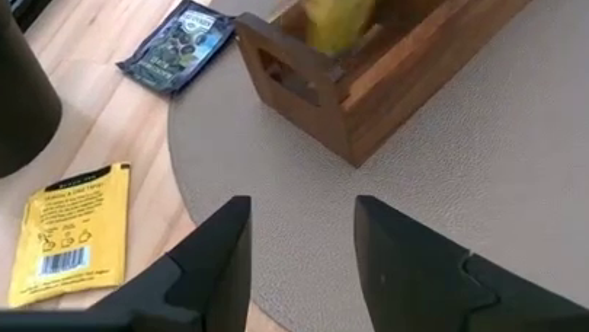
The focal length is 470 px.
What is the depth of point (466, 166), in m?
0.226
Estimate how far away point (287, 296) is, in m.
0.211
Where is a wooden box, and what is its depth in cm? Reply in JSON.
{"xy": [348, 96], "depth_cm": 20.5}
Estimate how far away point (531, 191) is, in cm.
21.0
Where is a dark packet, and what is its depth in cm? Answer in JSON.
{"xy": [179, 47], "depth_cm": 32.6}
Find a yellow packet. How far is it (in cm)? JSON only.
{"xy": [73, 230], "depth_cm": 25.7}
